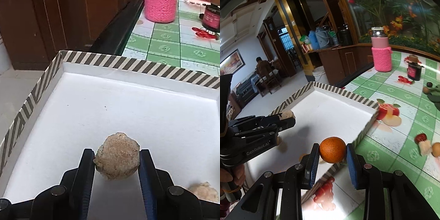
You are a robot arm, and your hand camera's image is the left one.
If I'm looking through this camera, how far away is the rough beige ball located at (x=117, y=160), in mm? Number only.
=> 110
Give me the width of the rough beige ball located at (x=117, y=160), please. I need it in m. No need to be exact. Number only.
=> 0.03
